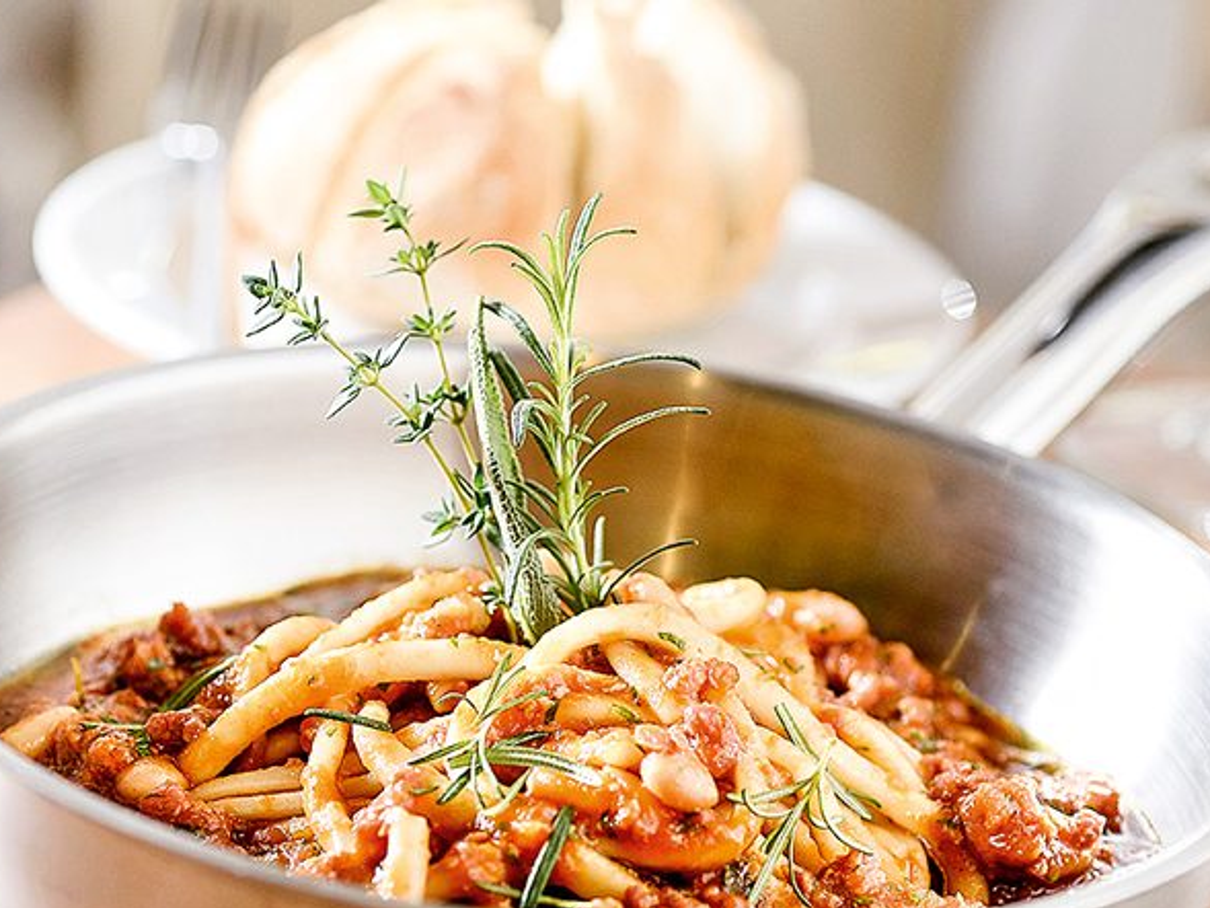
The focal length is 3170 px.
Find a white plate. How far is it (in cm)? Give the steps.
Location: (773, 329)
Edges: (33, 239), (962, 313)
Span in the image = √((962 − 33)² + (313 − 239)²) = 932 px
Actual span ≈ 20.3 cm
Depth = focal length × actual span ÷ span in the image = 3170 × 20.3 ÷ 932 = 69.0 cm
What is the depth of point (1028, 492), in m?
0.476
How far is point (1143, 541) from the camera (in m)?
0.459
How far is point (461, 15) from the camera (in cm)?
66.6
